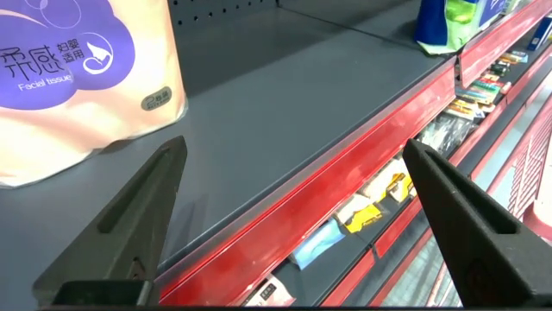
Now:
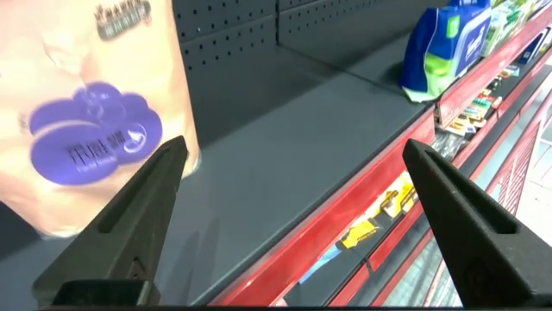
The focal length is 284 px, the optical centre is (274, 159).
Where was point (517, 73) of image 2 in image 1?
[525, 60]
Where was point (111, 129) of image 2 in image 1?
[63, 34]
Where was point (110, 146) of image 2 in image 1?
[64, 60]
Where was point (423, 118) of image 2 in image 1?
[443, 70]
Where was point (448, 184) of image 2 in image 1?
on the gripper
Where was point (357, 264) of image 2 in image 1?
[362, 250]
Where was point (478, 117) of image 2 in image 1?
[487, 101]
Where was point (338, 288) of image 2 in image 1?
[341, 277]
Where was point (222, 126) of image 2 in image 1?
[213, 77]
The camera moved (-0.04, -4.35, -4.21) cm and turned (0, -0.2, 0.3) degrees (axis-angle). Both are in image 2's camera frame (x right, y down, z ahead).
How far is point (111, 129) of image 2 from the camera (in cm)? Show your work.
Match in image 1: (63, 34)
Lens distortion: small
Without the rotation = (63, 34) rotated by (0, 0.2, -0.3) degrees = (64, 35)
Shift in y = 35 - 129 = -94 px
Pixels from centre = 35 - 159 = -124 px
Depth = (focal length * move down - pixels from centre * move ahead) / shift = (284 * (-4.35) - (-124) * (-4.21)) / (-94) = (-1235.4 - 522.04) / (-94) = -1757.44 / (-94) = 18.7 cm
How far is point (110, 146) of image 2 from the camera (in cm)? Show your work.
Match in image 1: (64, 60)
Lens distortion: small
Without the rotation = (64, 60) rotated by (0, 0.2, -0.3) degrees = (65, 61)
Shift in y = 61 - 146 = -85 px
Pixels from centre = 61 - 159 = -98 px
Depth = (focal length * move down - pixels from centre * move ahead) / shift = (284 * (-4.35) - (-98) * (-4.21)) / (-85) = (-1235.4 - 412.58) / (-85) = -1647.98 / (-85) = 19.4 cm
